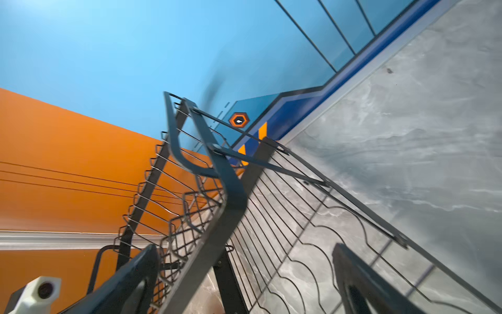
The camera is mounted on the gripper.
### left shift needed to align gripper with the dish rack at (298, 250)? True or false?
false

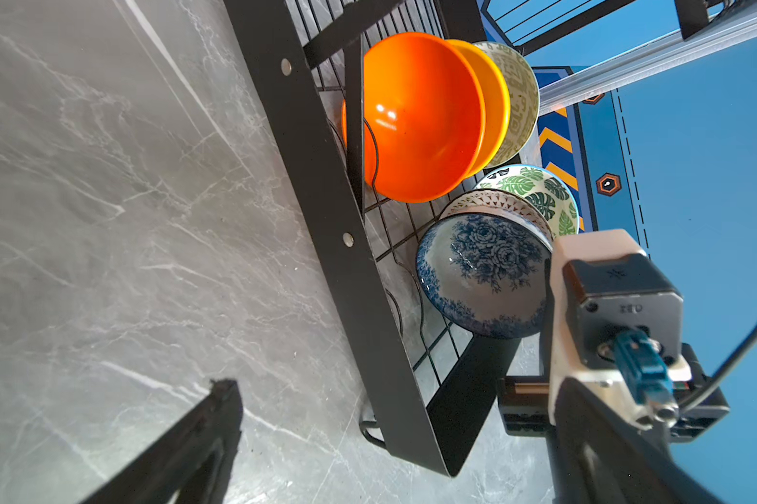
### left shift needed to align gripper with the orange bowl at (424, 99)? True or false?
false

